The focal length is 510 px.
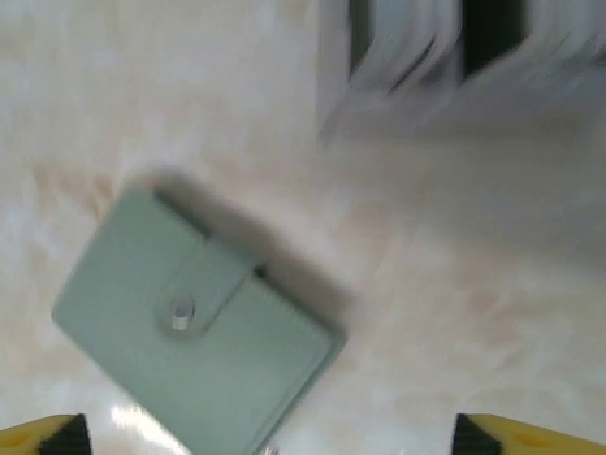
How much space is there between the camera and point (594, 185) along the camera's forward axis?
181 mm

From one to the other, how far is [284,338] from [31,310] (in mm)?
136

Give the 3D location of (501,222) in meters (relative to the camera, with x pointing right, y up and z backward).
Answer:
(0.071, 0.001, -0.187)

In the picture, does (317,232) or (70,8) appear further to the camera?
(70,8)

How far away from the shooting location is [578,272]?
0.180 metres

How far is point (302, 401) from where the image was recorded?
20.1 centimetres

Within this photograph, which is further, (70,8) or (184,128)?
(70,8)

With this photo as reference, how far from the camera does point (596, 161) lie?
18.1cm

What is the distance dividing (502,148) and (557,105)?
22mm

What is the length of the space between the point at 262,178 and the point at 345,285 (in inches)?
2.18

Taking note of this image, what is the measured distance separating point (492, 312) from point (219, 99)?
0.454 feet

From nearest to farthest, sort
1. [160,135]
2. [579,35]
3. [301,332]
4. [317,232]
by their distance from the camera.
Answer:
1. [579,35]
2. [301,332]
3. [317,232]
4. [160,135]

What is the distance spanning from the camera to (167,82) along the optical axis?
0.743 ft

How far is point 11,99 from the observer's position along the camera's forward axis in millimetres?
250

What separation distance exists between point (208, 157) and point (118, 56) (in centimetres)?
6.8

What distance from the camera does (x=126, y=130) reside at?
0.231 m

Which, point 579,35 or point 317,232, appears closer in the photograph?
point 579,35

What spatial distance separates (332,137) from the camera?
8.09 inches

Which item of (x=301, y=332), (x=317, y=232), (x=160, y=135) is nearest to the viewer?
(x=301, y=332)

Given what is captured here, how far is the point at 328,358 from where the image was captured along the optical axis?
0.187 m

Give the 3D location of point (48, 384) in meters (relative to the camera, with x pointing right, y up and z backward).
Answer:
(-0.121, -0.075, -0.233)

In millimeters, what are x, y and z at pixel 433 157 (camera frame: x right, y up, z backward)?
(48, 26, -195)
